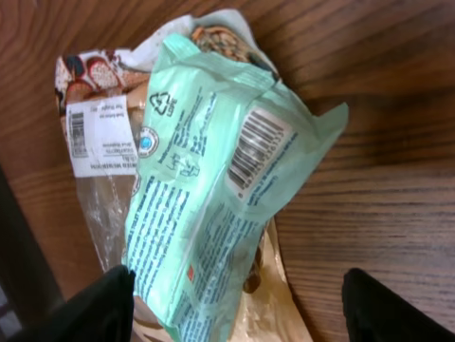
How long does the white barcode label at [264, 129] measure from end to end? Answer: 1.1 in.
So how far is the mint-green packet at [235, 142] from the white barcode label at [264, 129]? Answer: 0.5 in.
